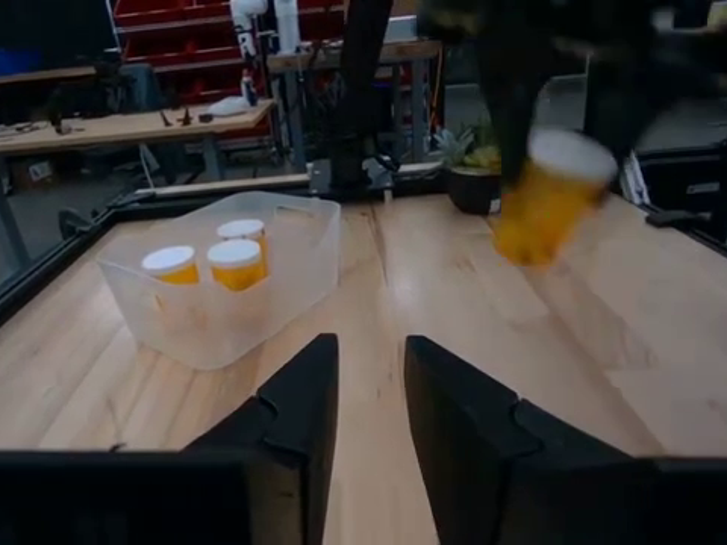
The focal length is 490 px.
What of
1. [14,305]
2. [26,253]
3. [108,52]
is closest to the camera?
[14,305]

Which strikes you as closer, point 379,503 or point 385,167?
point 379,503

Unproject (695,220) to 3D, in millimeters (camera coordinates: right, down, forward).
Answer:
(384, -61, 587)

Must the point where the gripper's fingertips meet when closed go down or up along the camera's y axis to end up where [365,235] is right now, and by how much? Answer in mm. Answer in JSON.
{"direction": "up", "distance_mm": 67}

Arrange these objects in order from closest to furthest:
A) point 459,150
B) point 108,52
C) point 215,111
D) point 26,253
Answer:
point 459,150 < point 215,111 < point 26,253 < point 108,52

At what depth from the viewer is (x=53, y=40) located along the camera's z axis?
134.89 inches

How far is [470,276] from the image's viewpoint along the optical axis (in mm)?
507

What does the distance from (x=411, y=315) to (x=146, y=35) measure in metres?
3.825

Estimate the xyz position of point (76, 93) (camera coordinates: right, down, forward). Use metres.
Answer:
(-1.658, -1.038, 2.729)

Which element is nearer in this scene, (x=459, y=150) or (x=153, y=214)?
(x=459, y=150)

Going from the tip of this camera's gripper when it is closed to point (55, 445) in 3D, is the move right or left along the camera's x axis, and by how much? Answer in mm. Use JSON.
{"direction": "left", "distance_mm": 212}

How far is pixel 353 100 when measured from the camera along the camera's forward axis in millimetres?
652

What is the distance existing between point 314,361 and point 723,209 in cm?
89.9

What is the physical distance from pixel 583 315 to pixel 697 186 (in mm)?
487

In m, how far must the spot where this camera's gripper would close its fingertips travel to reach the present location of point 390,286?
0.387

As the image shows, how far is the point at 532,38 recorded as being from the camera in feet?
0.826

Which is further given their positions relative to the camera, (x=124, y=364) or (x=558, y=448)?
(x=124, y=364)

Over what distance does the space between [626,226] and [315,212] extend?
376mm

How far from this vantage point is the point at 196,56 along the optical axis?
11.313ft

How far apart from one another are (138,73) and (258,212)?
2834mm

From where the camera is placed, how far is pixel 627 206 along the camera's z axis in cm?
66.1

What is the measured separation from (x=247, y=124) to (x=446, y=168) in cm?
152.0

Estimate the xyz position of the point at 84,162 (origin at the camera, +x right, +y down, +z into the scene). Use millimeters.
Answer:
(-2145, -843, 3631)

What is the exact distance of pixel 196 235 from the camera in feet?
1.628

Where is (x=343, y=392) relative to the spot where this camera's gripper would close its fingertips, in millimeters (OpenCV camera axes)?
(-19, 67, 245)

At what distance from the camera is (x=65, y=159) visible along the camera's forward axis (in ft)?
12.009

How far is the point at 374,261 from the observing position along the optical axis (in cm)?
55.5
